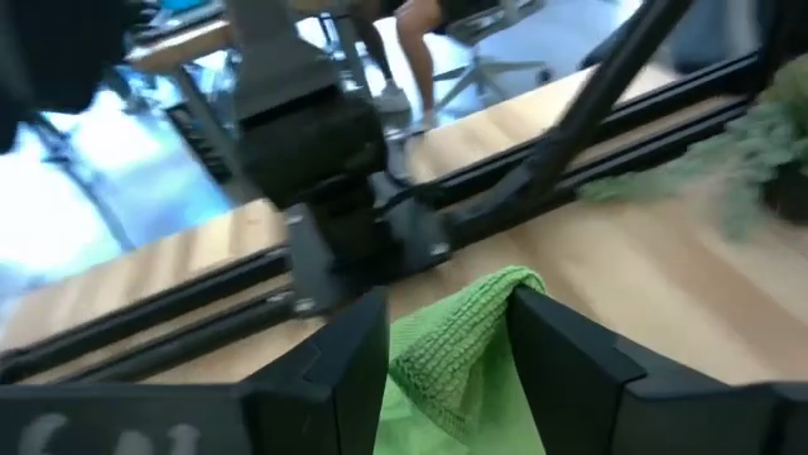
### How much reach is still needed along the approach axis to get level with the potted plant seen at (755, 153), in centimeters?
14.7 centimeters

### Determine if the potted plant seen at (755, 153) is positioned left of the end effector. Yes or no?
no

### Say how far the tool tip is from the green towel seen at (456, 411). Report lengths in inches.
1.1 inches

